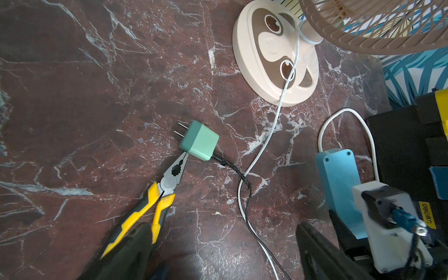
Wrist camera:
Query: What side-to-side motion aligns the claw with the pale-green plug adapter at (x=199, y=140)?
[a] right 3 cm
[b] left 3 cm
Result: [b]
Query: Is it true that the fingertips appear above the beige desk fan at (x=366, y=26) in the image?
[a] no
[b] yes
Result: [a]
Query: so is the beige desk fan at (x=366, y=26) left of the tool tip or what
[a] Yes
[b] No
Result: [b]
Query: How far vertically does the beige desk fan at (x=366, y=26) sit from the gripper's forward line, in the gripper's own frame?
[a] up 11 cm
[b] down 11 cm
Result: [a]
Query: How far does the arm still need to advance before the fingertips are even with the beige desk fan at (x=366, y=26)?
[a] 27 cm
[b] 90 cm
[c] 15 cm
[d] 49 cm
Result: [c]
